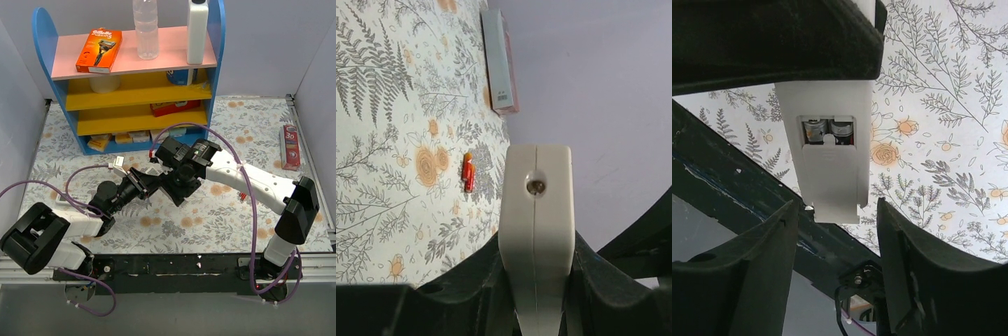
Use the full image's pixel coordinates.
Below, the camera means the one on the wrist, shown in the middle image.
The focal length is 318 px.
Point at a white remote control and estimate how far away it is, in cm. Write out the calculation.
Location: (535, 205)
Edges: (499, 246), (573, 246)
Size in the image = 573 - 499 = 74 px
Actual size ~ 2.0 cm
Depth = focal length * actual size / size in the image = 318 * 2.0 / 74 = 8.6 cm
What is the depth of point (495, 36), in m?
0.601
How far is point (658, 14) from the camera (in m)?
0.665
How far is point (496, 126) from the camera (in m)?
0.626
